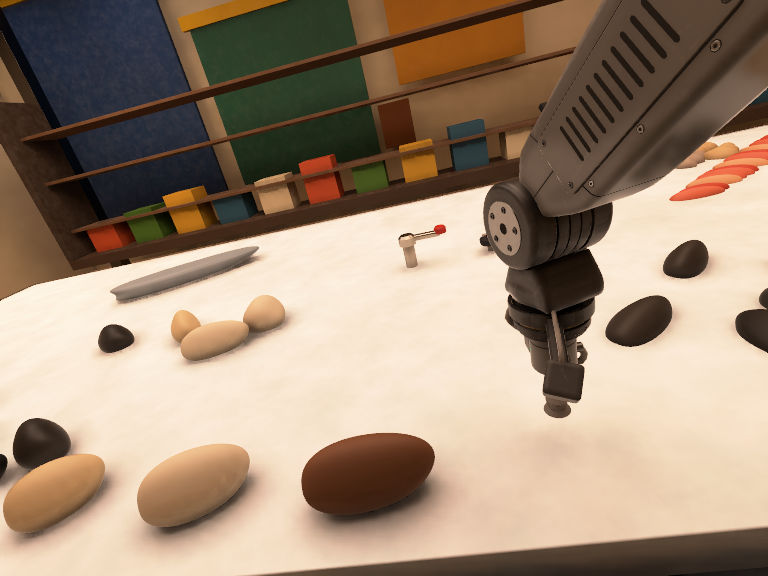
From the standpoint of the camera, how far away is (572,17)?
2.92 meters

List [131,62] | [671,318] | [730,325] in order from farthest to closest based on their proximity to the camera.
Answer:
1. [131,62]
2. [671,318]
3. [730,325]

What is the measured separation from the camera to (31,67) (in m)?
3.09

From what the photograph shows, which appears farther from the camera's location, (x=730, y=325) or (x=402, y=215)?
(x=402, y=215)

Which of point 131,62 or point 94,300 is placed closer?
point 94,300

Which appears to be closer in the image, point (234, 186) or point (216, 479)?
point (216, 479)

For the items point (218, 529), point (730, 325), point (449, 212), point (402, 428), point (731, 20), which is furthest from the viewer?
point (449, 212)

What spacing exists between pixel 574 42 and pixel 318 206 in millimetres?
2325

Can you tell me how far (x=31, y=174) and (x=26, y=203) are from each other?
0.96 meters

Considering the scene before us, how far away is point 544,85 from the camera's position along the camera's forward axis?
122.41 inches

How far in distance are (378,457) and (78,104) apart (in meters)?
4.10

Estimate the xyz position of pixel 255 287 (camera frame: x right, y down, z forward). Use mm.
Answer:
(-352, -1, 1078)

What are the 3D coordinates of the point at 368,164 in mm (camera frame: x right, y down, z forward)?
(-103, -824, 2627)

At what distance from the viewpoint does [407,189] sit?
100.47 inches

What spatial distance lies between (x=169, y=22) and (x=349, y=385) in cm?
370.5

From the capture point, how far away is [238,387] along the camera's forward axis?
0.63 m

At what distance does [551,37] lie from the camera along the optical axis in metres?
2.98

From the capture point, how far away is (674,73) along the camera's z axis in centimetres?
16.0

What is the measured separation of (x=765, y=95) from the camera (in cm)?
235.4

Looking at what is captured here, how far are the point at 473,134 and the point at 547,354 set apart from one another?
245.0 cm

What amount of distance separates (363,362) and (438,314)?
0.17 m

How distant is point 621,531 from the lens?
309 mm

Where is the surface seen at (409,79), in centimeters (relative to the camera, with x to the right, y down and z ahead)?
(19.4, -159.0, 300.2)
